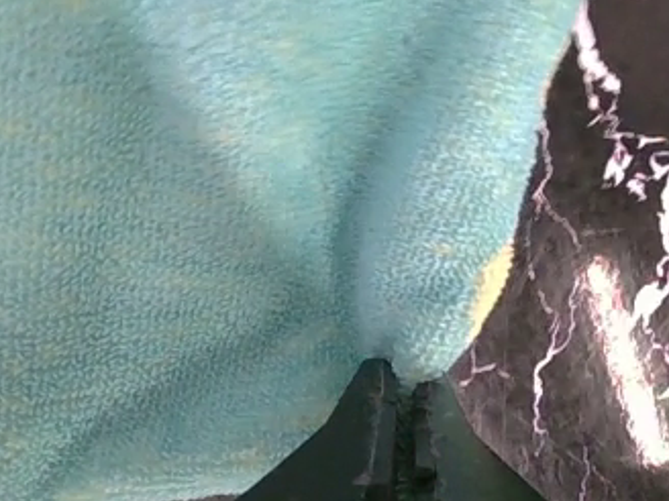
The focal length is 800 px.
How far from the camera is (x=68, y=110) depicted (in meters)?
0.125

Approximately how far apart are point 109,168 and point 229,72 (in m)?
0.024

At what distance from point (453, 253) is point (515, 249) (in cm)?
5.0

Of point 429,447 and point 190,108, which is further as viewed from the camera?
point 190,108

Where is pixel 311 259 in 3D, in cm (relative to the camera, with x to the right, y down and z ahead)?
(-0.4, 0.2, 14.3)

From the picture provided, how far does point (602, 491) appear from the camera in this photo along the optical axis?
22.0 centimetres

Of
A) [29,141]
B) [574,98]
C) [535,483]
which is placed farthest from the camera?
[574,98]

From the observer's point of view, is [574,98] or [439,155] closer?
[439,155]

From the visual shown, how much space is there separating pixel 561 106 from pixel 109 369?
0.105 meters

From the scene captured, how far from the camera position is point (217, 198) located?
0.136 meters

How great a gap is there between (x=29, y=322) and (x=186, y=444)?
1.42 inches

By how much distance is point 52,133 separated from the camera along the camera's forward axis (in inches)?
4.92

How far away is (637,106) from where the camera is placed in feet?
0.574

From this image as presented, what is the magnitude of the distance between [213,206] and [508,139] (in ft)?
0.166

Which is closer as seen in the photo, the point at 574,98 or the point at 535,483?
the point at 535,483

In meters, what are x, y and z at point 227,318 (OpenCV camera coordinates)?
(-0.019, 0.012, 0.143)

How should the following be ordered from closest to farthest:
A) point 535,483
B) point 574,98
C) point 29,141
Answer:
point 535,483 → point 29,141 → point 574,98

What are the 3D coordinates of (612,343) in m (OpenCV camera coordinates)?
(0.072, 0.024, 0.200)

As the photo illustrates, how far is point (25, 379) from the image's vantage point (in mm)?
133

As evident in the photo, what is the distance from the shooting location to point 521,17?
12.6 cm

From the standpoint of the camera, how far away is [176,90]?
0.421ft

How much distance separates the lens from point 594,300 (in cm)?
19.2
